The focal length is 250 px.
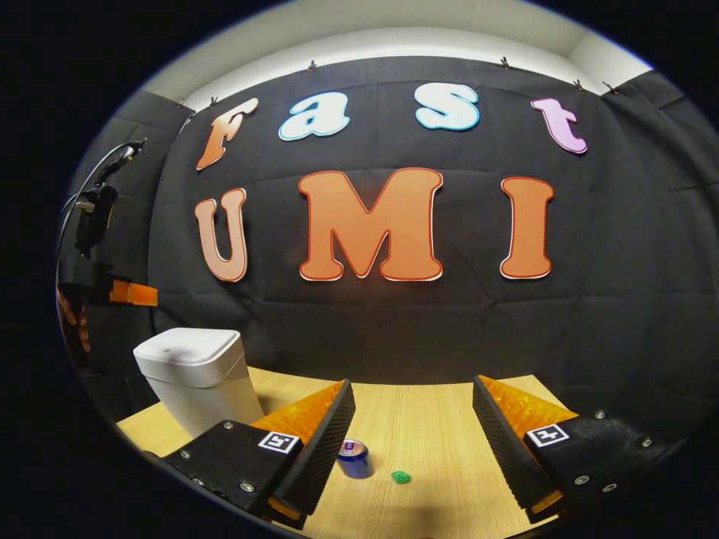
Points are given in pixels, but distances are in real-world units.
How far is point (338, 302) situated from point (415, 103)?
2.158 ft

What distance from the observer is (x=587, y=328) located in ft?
1.425

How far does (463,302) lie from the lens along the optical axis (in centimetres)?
53.3

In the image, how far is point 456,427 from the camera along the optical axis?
1.299ft

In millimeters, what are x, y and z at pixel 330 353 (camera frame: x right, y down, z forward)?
(-89, 266, 634)

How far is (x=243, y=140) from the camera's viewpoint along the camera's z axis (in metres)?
0.641

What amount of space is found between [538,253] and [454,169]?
0.319 meters

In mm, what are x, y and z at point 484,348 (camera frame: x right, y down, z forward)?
(325, 240, 536)

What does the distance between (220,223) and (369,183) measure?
1.643 ft

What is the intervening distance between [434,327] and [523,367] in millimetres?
329

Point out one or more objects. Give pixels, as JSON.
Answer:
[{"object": "pop can", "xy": [353, 458]}]

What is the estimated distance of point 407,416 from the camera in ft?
1.536

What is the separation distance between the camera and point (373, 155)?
21.22 inches

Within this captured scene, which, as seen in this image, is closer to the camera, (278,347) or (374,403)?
(374,403)

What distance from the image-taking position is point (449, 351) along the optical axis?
1.835 feet

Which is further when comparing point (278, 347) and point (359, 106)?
point (278, 347)

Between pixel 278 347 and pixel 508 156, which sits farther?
pixel 278 347

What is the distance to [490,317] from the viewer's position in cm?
52.2
